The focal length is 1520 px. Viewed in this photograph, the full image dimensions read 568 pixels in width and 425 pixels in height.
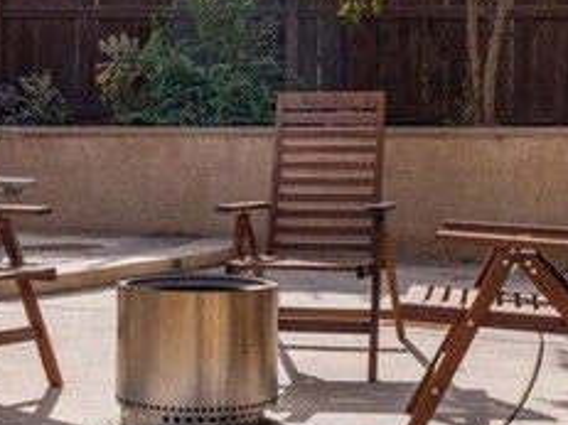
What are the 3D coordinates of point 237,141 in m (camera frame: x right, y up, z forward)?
(-0.29, 0.45, 9.48)

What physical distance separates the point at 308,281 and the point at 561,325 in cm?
393

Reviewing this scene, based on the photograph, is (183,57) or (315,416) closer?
(315,416)

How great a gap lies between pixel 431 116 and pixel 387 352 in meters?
4.90

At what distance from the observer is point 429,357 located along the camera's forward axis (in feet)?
19.1

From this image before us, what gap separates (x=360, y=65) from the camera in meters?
10.8

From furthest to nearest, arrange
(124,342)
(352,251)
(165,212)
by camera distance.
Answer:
(165,212)
(352,251)
(124,342)

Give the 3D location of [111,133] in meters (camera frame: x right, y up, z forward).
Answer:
(-1.09, 0.50, 9.63)

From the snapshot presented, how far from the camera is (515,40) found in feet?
34.3

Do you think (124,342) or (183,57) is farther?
(183,57)

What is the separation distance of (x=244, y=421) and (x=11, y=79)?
745cm

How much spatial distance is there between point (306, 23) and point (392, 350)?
16.8 ft

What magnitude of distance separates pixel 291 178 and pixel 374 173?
381 millimetres

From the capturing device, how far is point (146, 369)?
4292 mm

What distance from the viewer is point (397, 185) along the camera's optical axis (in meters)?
9.32

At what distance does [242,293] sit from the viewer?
432 centimetres

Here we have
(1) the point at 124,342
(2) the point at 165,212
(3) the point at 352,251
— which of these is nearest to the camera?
(1) the point at 124,342

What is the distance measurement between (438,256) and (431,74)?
1.81 metres

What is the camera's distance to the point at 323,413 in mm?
4691

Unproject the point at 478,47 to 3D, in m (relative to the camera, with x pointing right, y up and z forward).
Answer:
(1.33, 1.13, 10.40)

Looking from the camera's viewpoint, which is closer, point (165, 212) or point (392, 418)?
point (392, 418)

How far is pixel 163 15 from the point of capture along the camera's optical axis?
10926 mm

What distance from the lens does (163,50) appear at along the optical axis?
10569mm
